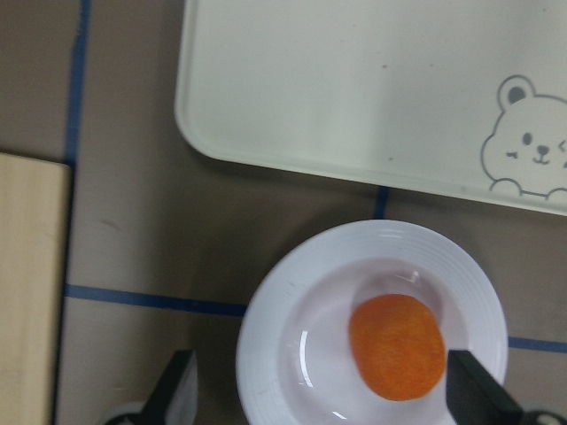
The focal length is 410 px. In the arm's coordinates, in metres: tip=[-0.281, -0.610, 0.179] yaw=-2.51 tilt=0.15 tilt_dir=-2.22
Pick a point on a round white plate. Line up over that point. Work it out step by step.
Round white plate: pixel (298, 376)
Spot straight below the gripper: (276, 278)
Error right in the image: about 0.018 m
Error up in the image: about -0.087 m
Image right, in the arm's axes = (cos(yaw), sin(yaw)) = (cos(-2.51), sin(-2.51)) = (-0.807, -0.590)
Image up, in the arm's axes = (-sin(yaw), cos(yaw)) = (0.590, -0.807)
Move = error right * image right + error up * image up = 0.018 * (-0.807, -0.590) + (-0.087) * (0.590, -0.807) = (-0.066, 0.060) m
Target = tip + move = (-0.281, -0.610) + (-0.066, 0.060) = (-0.347, -0.550) m
Distance to move = sqrt((-0.066)^2 + 0.060^2) = 0.089 m
Lined up already (within 0.02 m)? 0.089 >= 0.02, so no
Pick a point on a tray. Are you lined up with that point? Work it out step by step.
Tray: pixel (423, 96)
Spot straight below the gripper: (276, 278)
Error right in the image: about 0.127 m
Error up in the image: about 0.139 m
Image right, in the arm's axes = (cos(yaw), sin(yaw)) = (cos(-2.51), sin(-2.51)) = (-0.807, -0.590)
Image up, in the arm's axes = (-sin(yaw), cos(yaw)) = (0.590, -0.807)
Move = error right * image right + error up * image up = 0.127 * (-0.807, -0.590) + 0.139 * (0.590, -0.807) = (-0.020, -0.187) m
Target = tip + move = (-0.281, -0.610) + (-0.020, -0.187) = (-0.301, -0.797) m
Distance to move = sqrt((-0.020)^2 + (-0.187)^2) = 0.188 m
Lined up (within 0.02 m)? 0.188 >= 0.02, so no
